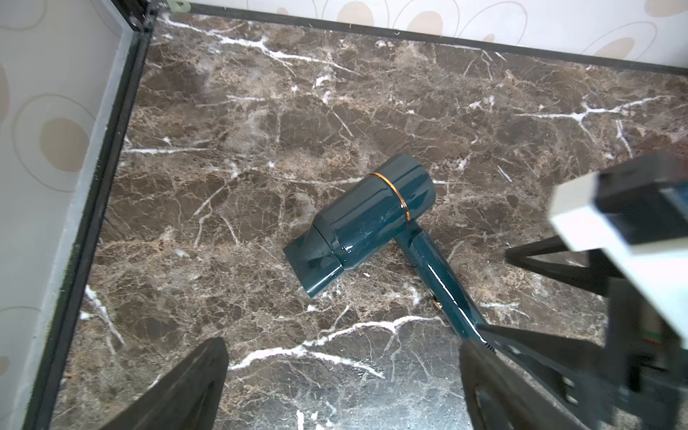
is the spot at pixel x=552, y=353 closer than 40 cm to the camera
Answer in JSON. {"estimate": true}
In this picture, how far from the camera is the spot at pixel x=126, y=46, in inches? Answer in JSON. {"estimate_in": 13.6}
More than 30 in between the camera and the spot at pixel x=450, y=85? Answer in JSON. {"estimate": false}
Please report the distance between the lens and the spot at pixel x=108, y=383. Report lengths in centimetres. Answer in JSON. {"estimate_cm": 22.6}
